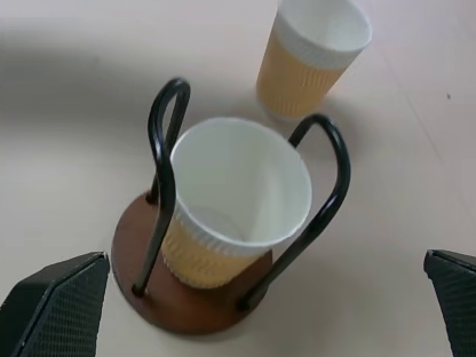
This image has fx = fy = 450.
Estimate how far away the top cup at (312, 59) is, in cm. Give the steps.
Physical size ≈ 6.1 cm
Opposite edges: (272, 26), (337, 79)
Size in the image = sqrt((337 - 272)^2 + (79 - 26)^2) = 84 px
Depth = focal length * physical size / size in the image = 450 * 6.1 / 84 = 32.7 cm
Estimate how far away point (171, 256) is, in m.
0.26
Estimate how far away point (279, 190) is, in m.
0.25
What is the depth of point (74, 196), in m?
0.30
